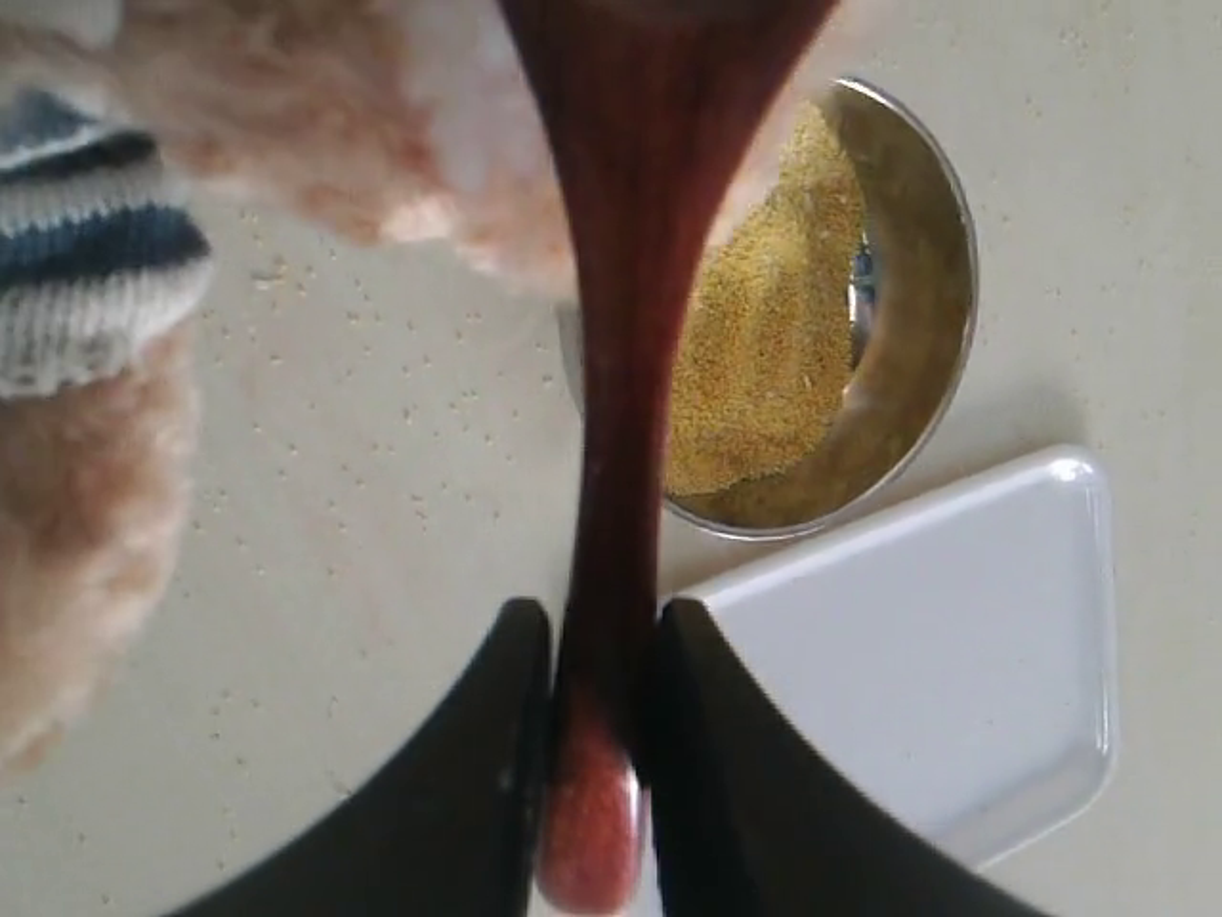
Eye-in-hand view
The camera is 303 millimeters above the work surface.
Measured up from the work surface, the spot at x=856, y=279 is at 42 millimeters.
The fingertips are 201 millimeters off the work surface.
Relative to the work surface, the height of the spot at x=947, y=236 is 63 millimeters.
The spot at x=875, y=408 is 50 millimeters above the work surface.
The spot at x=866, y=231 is 45 millimeters above the work surface.
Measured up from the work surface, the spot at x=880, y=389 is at 49 millimeters.
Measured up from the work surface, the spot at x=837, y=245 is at 41 millimeters.
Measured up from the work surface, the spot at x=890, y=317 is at 49 millimeters.
